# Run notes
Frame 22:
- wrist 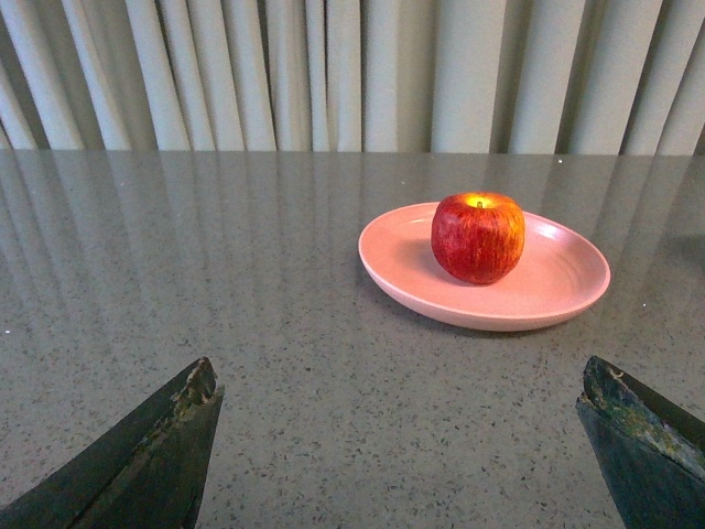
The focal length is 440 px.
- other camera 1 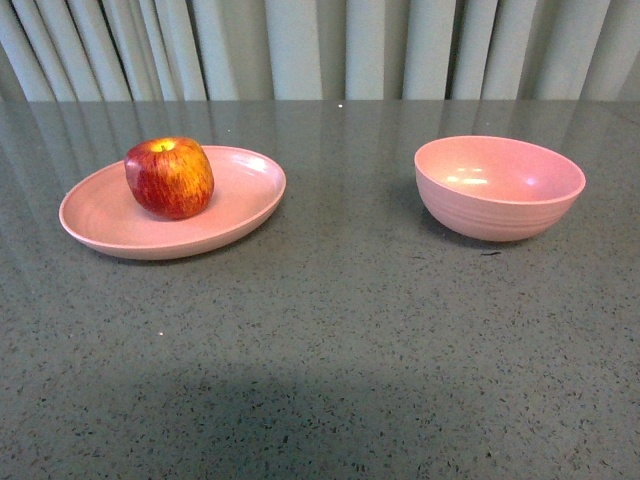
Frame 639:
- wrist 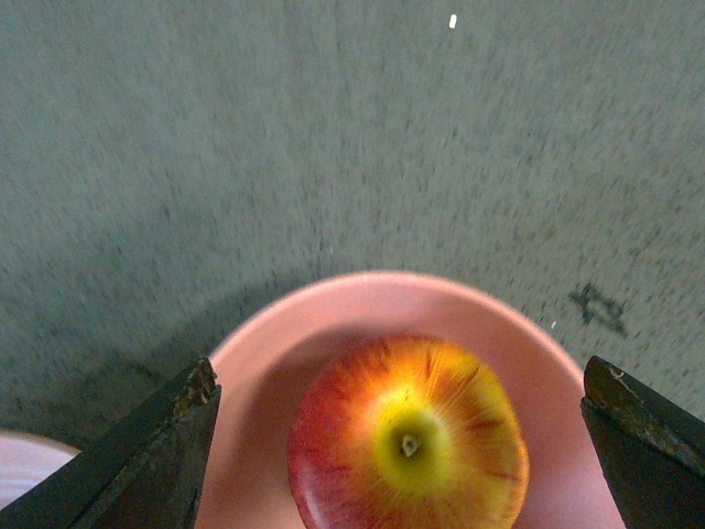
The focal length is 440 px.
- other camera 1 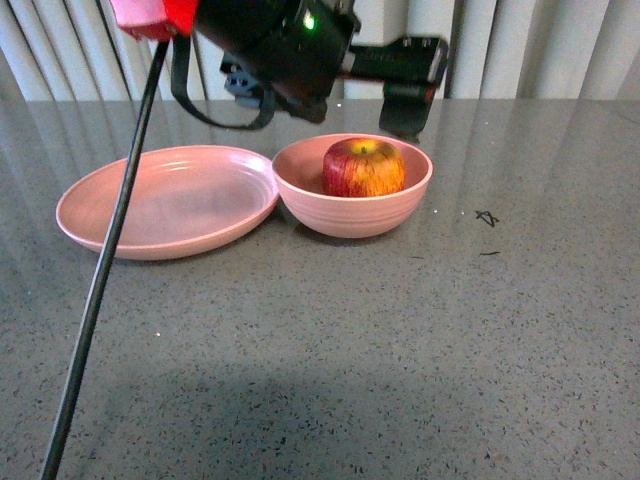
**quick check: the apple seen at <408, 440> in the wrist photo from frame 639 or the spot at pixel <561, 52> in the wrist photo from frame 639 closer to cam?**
I'd say the apple seen at <408, 440> in the wrist photo from frame 639.

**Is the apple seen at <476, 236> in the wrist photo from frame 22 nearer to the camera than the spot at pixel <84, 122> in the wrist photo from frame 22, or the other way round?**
It's the apple seen at <476, 236> in the wrist photo from frame 22.

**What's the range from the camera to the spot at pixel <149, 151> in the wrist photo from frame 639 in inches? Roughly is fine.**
9 inches, roughly.

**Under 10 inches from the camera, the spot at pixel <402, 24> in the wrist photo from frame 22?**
no

